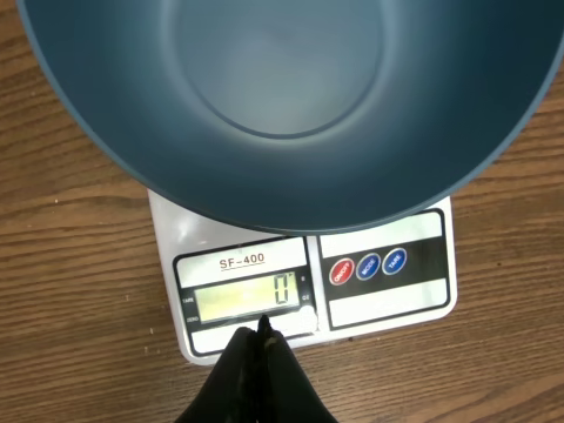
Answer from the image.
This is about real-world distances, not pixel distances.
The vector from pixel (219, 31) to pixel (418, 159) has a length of 107 mm.
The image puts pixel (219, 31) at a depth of 176 mm.
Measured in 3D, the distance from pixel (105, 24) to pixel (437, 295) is 203 mm.
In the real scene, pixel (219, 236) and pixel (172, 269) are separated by 29 mm, point to point.
